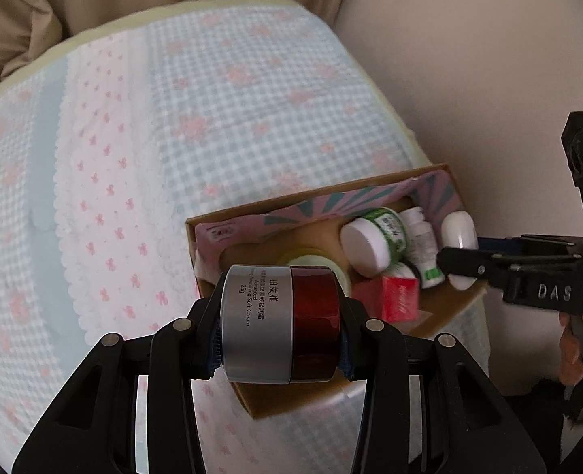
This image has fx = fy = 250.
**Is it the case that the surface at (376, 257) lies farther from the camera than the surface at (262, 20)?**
No.

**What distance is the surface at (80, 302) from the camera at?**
I'd estimate 21.9 centimetres.

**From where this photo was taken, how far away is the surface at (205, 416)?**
Somewhere near 23.0 centimetres.

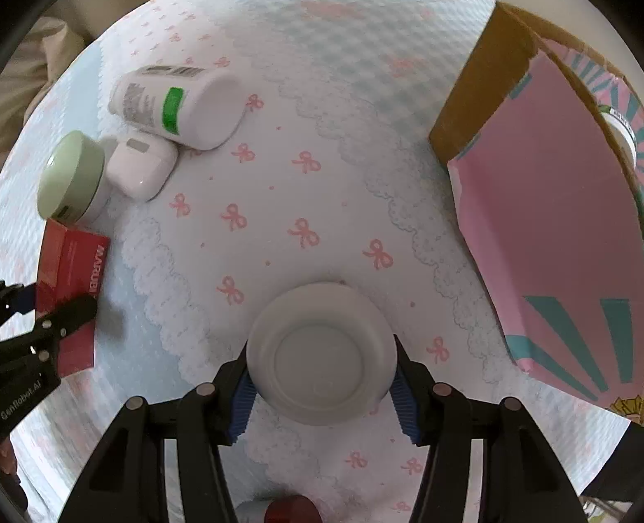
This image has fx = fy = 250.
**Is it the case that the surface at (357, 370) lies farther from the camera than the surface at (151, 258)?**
No.

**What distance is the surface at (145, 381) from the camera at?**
I'd estimate 10.9 centimetres.

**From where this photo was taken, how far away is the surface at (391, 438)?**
Somewhere near 10.5 centimetres.

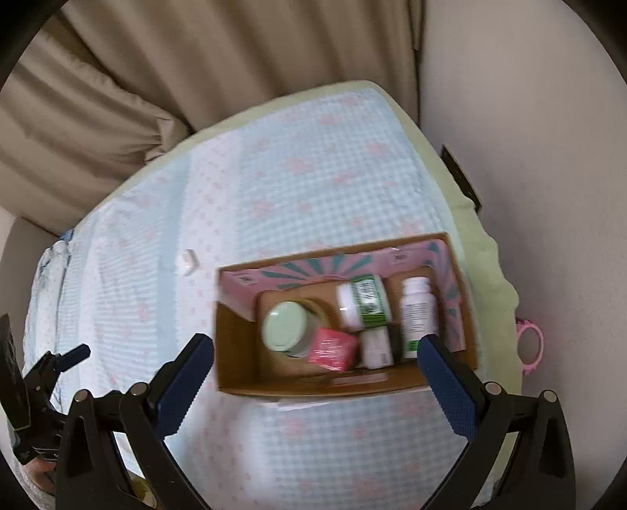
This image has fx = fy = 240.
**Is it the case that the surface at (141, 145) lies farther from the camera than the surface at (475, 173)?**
Yes.

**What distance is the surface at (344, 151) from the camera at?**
I'd estimate 45.6 centimetres.

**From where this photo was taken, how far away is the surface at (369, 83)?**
Somewhere near 54.4 centimetres.

